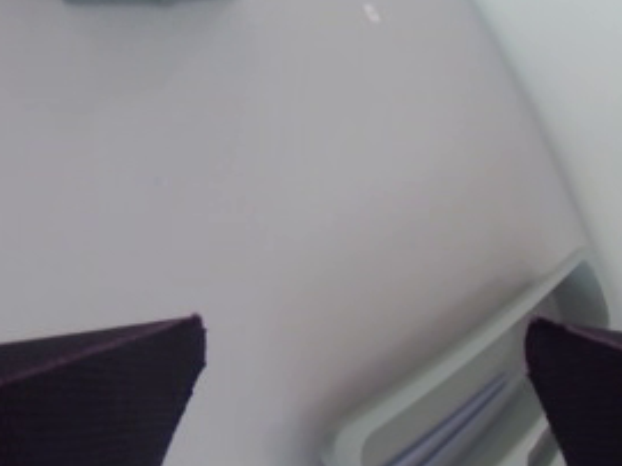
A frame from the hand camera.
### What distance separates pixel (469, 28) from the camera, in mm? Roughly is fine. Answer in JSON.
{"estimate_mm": 599}

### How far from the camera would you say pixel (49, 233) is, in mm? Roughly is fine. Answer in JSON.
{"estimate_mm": 219}

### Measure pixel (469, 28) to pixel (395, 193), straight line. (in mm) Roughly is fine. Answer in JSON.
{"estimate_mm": 337}

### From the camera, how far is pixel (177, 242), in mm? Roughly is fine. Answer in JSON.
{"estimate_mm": 262}

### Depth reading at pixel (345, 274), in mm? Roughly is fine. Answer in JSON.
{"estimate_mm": 328}

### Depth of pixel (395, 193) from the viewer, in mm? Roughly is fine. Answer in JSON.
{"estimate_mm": 388}

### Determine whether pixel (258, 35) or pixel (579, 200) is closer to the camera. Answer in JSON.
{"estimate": "pixel (258, 35)"}

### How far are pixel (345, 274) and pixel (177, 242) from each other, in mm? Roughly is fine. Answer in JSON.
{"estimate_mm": 114}

